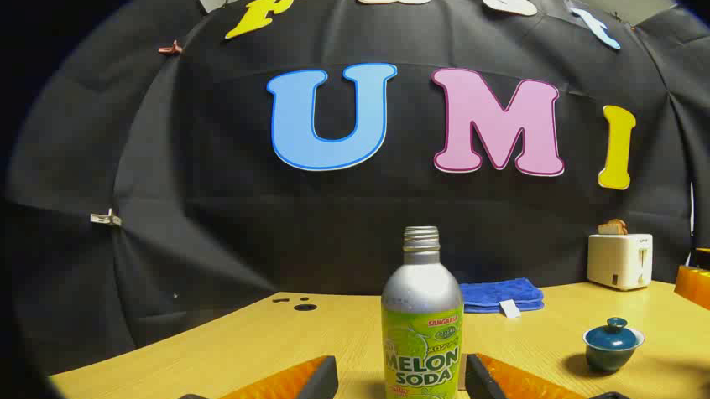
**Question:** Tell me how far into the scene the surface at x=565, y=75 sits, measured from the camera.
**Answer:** 0.536 m.

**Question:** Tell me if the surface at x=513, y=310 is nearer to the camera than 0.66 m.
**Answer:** Yes.

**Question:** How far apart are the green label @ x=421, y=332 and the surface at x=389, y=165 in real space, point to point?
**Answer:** 0.461 m.

